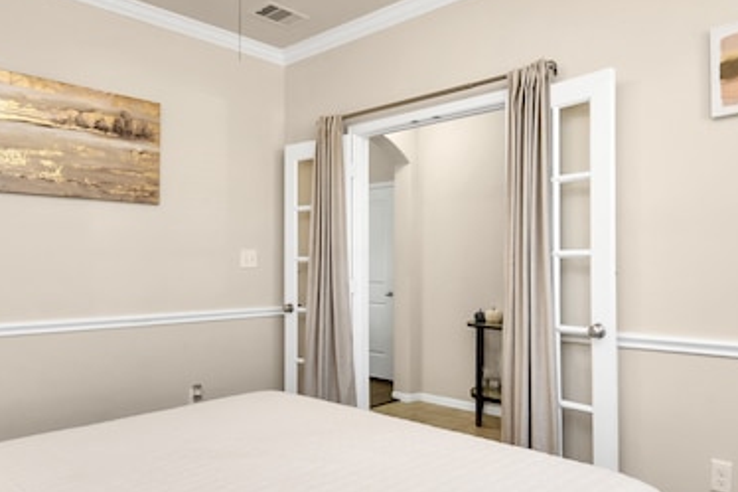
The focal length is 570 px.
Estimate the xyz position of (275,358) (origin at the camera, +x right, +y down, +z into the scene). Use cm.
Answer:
(-63, 79, 404)

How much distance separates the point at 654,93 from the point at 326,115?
2.10 m

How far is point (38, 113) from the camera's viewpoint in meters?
3.14

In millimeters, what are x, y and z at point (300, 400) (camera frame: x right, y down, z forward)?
(-276, 659, 2438)

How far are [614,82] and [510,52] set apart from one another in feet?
2.11

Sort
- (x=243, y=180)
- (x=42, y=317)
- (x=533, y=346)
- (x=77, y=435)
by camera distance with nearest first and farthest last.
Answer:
(x=77, y=435) → (x=533, y=346) → (x=42, y=317) → (x=243, y=180)

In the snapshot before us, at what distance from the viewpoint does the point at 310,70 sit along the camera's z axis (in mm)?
3984

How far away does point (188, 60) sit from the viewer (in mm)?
3730

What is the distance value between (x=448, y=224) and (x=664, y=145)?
8.63 ft

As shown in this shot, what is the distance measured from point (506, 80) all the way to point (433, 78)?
53cm

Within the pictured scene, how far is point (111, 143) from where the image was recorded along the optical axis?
337 cm

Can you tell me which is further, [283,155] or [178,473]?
[283,155]

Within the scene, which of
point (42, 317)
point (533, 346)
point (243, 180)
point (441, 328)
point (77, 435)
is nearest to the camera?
point (77, 435)

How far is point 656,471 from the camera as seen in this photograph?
7.35 feet

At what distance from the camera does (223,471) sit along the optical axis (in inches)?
64.8

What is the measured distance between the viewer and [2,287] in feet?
9.90

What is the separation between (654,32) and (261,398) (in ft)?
7.53

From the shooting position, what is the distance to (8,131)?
120 inches

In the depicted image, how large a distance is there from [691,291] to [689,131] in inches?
25.9

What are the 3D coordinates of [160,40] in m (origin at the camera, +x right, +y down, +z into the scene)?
(-1.21, -1.21, 3.62)

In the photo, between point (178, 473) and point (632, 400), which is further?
point (632, 400)

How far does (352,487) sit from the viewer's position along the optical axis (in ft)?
4.85

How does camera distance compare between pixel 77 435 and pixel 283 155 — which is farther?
pixel 283 155
